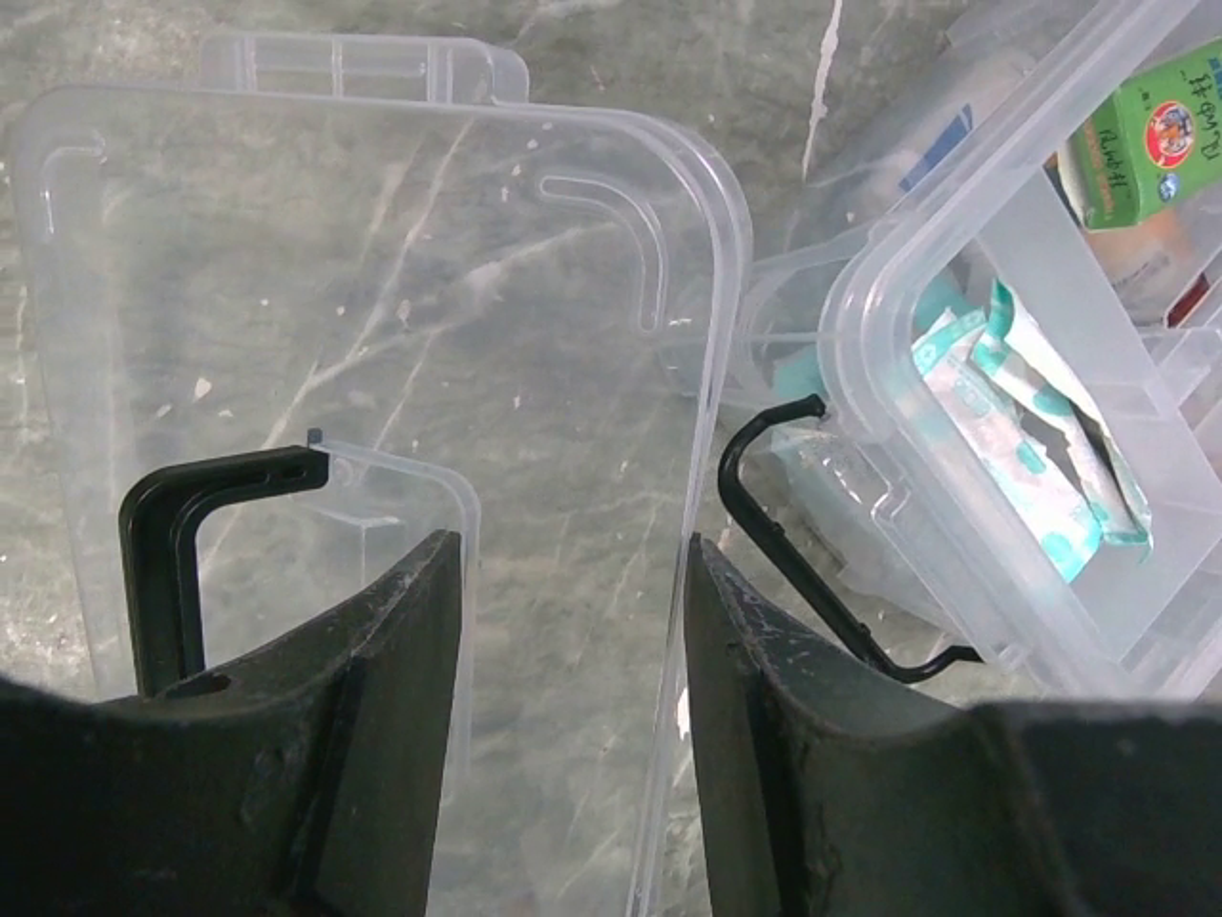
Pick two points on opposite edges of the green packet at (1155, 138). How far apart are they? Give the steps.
True size ≈ 3.2 cm
Endpoints: (1127, 82), (1184, 197)
Size in the image = √((1184 - 1127)² + (197 - 82)²) = 128 px
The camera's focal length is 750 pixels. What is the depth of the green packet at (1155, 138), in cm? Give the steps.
Distance = focal length × true size / size in the image = 750 × 3.2 / 128 = 18.8 cm
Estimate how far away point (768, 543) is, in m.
0.218
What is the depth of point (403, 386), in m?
0.252
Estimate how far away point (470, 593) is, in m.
0.270
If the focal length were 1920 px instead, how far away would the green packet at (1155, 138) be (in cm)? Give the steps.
Distance = focal length × true size / size in the image = 1920 × 3.2 / 128 = 48.0 cm
